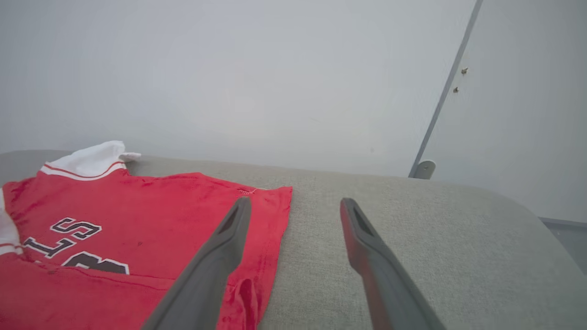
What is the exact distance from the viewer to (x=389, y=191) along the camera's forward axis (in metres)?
0.336

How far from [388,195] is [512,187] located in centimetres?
52.7

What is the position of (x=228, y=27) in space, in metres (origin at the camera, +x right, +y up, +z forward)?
(-0.116, 0.251, 0.406)

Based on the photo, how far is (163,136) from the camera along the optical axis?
572mm

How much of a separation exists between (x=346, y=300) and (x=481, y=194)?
295 mm

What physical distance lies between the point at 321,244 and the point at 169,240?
0.172 metres

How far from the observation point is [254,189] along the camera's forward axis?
32.5 centimetres

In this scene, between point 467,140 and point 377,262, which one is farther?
point 467,140

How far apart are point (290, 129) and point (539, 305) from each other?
0.455 metres

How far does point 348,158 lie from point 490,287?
355 millimetres

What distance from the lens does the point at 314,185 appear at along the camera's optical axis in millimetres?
344

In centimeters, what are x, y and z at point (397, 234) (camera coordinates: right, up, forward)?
(12.7, -8.3, 27.2)

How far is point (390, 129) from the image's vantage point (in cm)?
48.3

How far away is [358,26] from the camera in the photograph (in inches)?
14.93

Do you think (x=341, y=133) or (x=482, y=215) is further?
(x=341, y=133)

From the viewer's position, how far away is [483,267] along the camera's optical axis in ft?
0.790

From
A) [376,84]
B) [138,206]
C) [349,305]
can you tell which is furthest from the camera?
[376,84]

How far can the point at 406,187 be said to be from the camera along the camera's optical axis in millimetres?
348

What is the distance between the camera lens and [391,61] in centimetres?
40.5

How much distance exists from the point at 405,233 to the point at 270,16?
0.399 metres

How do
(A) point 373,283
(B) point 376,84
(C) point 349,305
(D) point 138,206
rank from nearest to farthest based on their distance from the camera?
1. (A) point 373,283
2. (C) point 349,305
3. (D) point 138,206
4. (B) point 376,84

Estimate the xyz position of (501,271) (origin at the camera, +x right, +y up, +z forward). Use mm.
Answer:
(230, -116, 238)

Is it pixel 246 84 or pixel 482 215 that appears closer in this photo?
pixel 482 215
